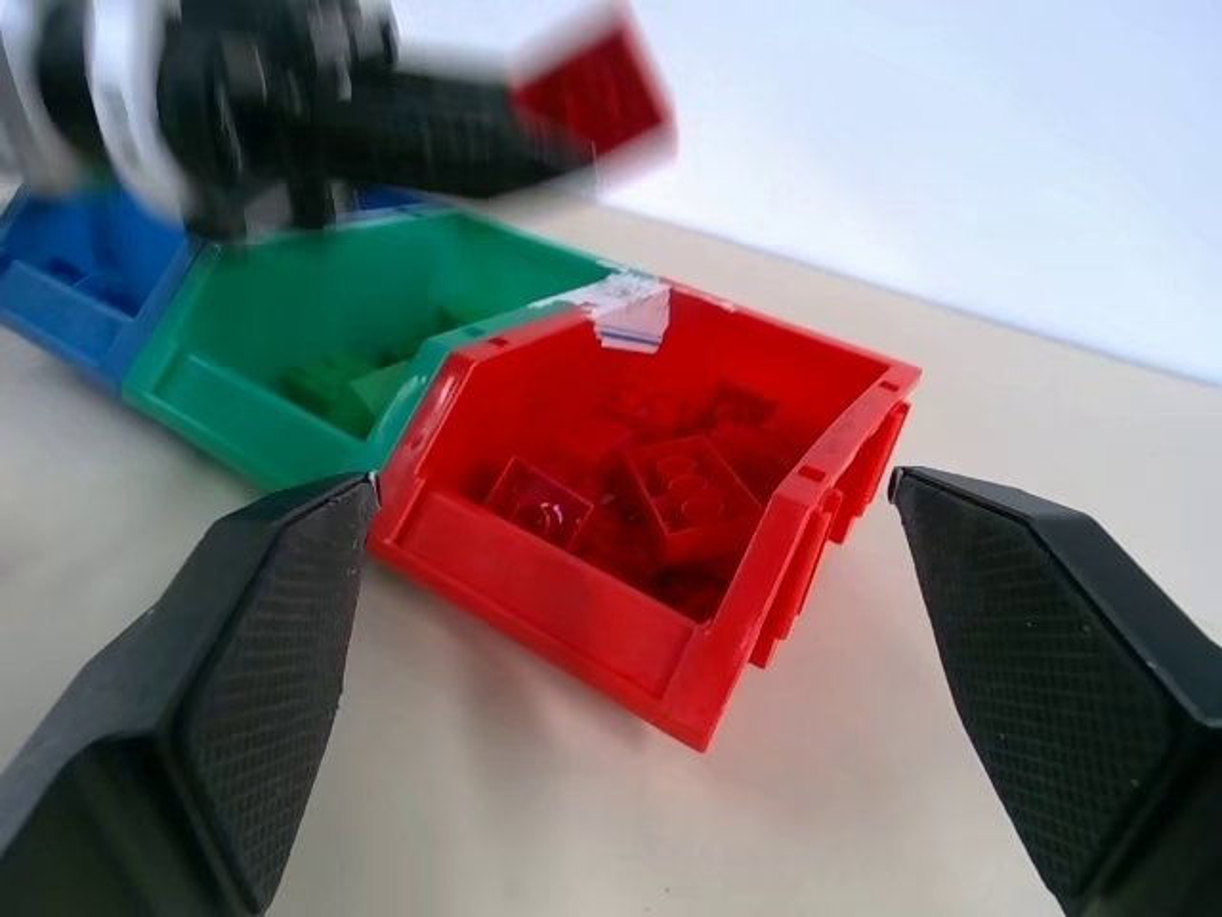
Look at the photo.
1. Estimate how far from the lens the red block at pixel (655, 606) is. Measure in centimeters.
20 centimeters
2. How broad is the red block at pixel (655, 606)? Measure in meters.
0.12 meters
